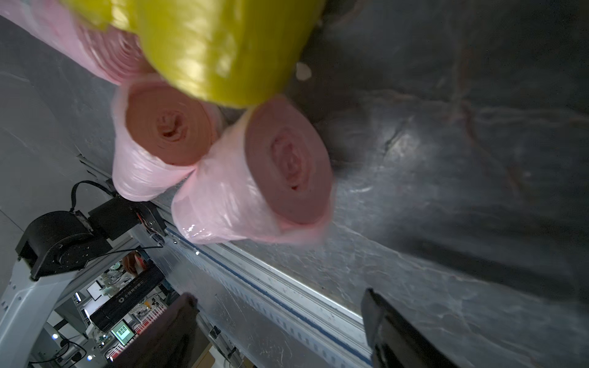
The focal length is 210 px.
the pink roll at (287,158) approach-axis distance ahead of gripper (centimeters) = 1.7
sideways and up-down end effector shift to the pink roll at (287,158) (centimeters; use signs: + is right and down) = (0.0, -5.9)
